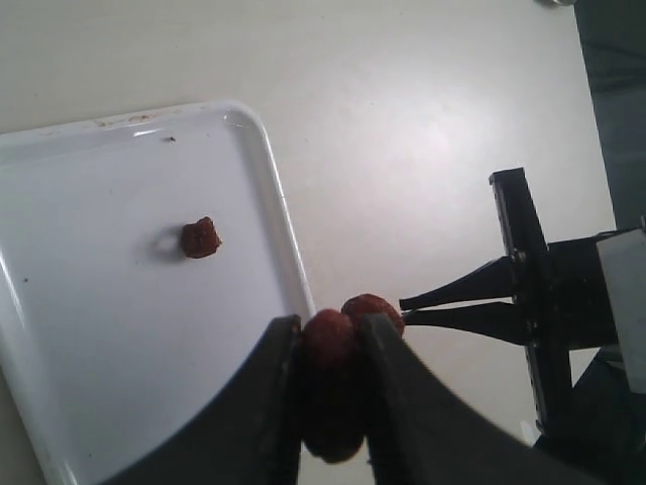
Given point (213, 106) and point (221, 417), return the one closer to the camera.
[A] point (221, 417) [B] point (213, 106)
A
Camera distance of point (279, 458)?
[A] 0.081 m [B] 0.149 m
A
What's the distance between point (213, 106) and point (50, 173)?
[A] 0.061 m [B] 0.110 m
B
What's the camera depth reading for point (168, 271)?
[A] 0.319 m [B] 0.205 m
A
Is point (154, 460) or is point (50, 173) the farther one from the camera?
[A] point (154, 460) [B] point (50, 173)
B
